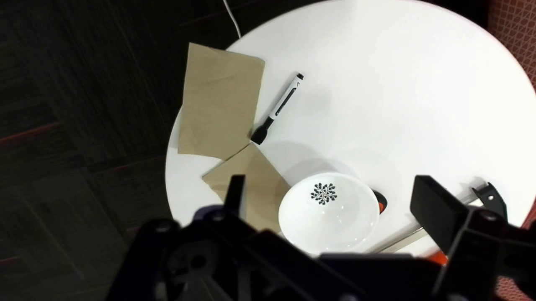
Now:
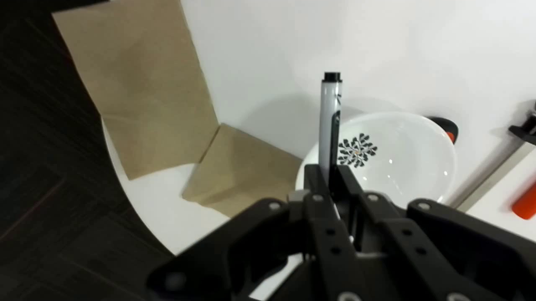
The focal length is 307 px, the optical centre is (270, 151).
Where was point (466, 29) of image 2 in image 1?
[411, 148]
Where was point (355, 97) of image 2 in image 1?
[335, 160]
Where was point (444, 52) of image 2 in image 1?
[395, 156]
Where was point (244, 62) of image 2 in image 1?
[282, 113]
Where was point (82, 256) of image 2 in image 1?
[33, 197]
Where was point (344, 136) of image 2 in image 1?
[320, 180]
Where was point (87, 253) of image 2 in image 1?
[40, 196]
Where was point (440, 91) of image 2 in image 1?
[385, 177]
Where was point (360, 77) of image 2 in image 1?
[343, 150]
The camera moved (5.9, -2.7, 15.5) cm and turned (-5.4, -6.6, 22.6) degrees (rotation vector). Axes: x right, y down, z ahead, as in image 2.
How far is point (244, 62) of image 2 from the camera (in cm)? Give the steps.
In image 1: (282, 113)
Lens distortion: small
Without the rotation = (282, 113) rotated by (5.4, 6.6, -22.6) degrees = (296, 75)
Shift in x = 296 − 244 = 52 px
Pixels from centre = 296 − 270 = 26 px
Depth = (focal length × move right − pixels from centre × move ahead) ÷ shift = (307 × 5.9 − 26 × 15.5) ÷ 52 = (1811.3 − 403) ÷ 52 = 1408.3 ÷ 52 = 27.1 cm
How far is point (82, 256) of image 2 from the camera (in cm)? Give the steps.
In image 1: (33, 197)
Lens distortion: small
Without the rotation = (33, 197) rotated by (5.4, 6.6, -22.6) degrees = (115, 239)
Shift in x = 115 − 82 = 33 px
Pixels from centre = 115 − 270 = -155 px
Depth = (focal length × move right − pixels from centre × move ahead) ÷ shift = (307 × 5.9 − (-155) × 15.5) ÷ 33 = (1811.3 − (-2402.5)) ÷ 33 = 4213.8 ÷ 33 = 127.7 cm
